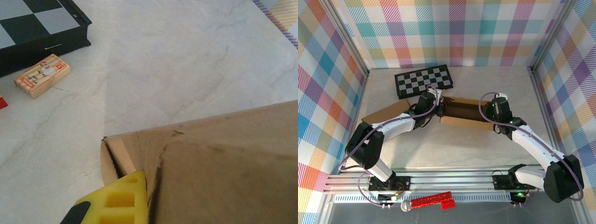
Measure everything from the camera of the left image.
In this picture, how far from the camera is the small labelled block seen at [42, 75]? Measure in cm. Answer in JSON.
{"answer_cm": 22.2}
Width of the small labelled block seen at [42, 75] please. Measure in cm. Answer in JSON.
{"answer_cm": 3.2}
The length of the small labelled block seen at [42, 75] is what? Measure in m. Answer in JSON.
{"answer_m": 0.061}
